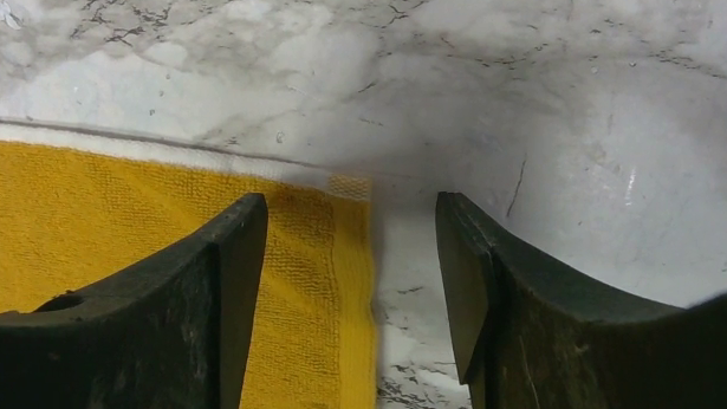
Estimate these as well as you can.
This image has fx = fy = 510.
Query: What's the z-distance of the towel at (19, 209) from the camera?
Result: Roughly 7.4 inches from the viewpoint.
